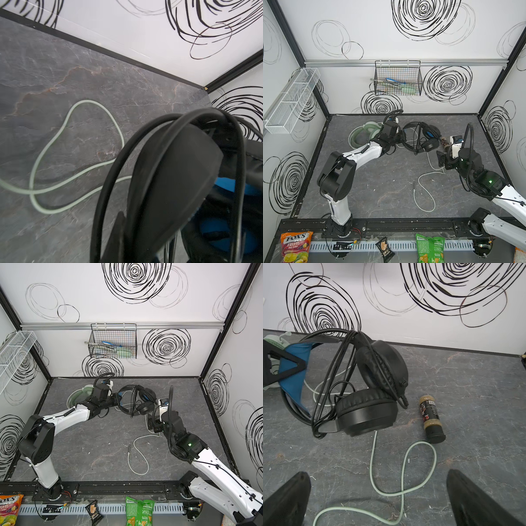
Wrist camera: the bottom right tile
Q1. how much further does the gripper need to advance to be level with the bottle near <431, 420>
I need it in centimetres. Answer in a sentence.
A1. Depth-wise, along the approach, the bottle near <431, 420> lies in front of the fingers by 21.0 centimetres.

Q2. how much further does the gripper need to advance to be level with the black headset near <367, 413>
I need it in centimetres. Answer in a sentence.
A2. Depth-wise, along the approach, the black headset near <367, 413> lies in front of the fingers by 10.2 centimetres.

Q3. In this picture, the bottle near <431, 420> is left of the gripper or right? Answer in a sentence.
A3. The side of the gripper that the bottle near <431, 420> is on is the right.

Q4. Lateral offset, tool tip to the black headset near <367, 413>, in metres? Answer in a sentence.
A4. The side-to-side move that centers the gripper on the black headset near <367, 413> is 0.011 metres to the left.

